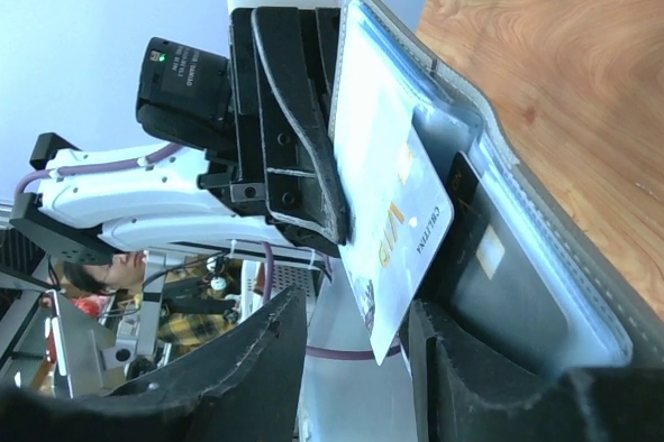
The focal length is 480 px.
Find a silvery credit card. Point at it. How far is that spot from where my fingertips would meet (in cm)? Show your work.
Where the fingertips would meet: at (356, 297), depth ≈ 14.9 cm
Silvery credit card: at (399, 201), depth ≈ 14.3 cm
Ahead = object depth - fingertip depth = 14.3 - 14.9 = -0.6 cm
Right of the fingertips ≈ 1.3 cm
Down from the fingertips ≈ -2.9 cm
Straight-line distance = sqrt(ahead^2 + right^2 + down^2) = sqrt((-0.6)^2 + 1.3^2 + (-2.9)^2) = 3.2 cm
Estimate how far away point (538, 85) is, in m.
0.356
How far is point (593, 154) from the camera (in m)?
0.290
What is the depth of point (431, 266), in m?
0.145
